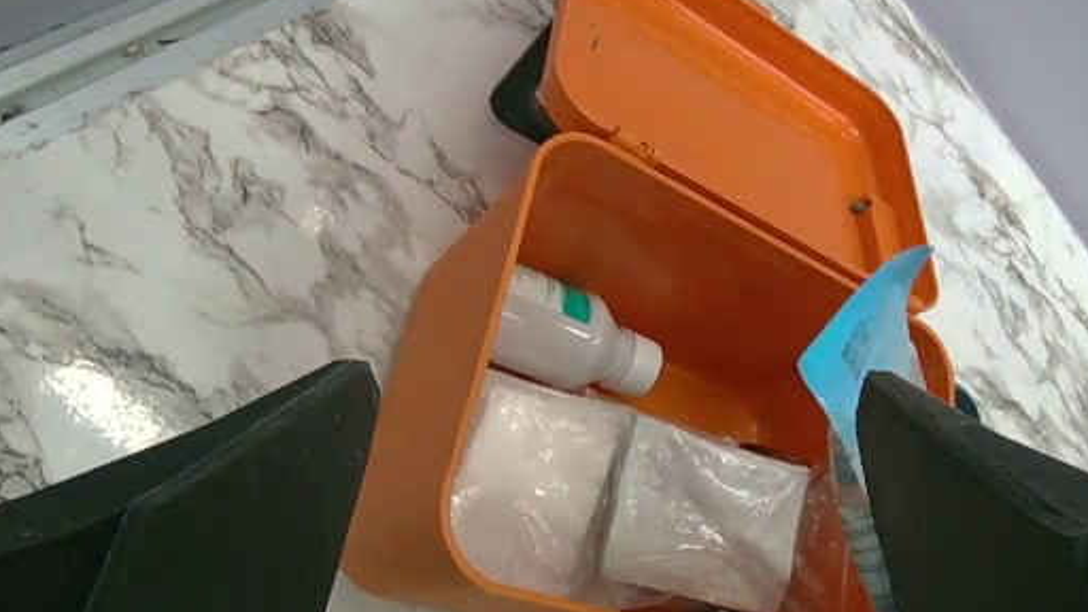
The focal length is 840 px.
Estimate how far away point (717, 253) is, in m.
0.346
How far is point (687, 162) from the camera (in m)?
0.377
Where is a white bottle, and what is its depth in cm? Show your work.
Position in the image: (559, 336)
Endpoints: (560, 387), (596, 298)
Apparent size = √((596 − 560)² + (387 − 298)²) = 96 px
Actual size ≈ 4.2 cm
Distance from the camera = focal length × actual size / apparent size = 840 × 4.2 / 96 = 36.8 cm
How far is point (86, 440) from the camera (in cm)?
28.6
